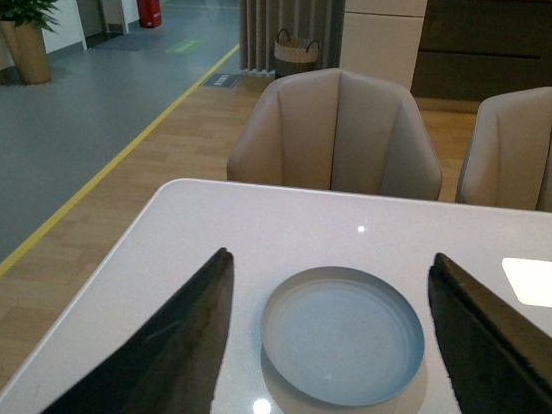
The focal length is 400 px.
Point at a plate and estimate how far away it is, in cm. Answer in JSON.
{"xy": [341, 334], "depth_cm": 50.2}
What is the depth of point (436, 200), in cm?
88.2
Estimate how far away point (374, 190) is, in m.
0.964
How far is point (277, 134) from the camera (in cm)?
92.3
